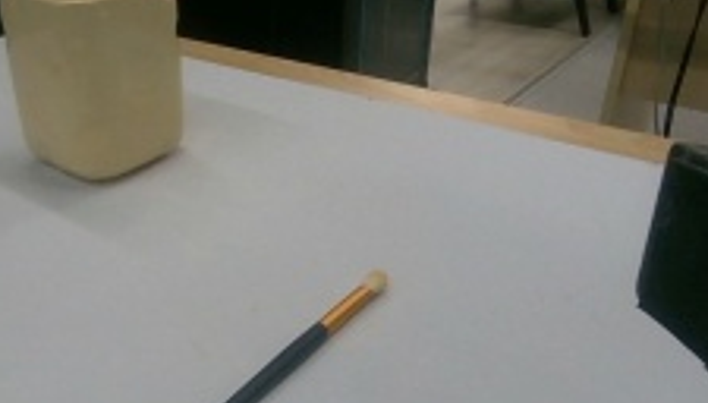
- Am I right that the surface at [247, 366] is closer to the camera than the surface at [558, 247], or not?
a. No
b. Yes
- b
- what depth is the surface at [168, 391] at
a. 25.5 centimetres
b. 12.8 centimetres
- a
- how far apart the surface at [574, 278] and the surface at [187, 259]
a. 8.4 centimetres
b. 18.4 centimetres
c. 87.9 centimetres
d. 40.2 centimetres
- b
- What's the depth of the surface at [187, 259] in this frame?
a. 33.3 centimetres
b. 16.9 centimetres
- a
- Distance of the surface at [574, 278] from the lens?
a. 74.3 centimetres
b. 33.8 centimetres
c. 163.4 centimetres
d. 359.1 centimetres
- b
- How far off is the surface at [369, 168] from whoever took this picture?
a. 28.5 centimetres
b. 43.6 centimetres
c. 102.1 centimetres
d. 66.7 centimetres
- b
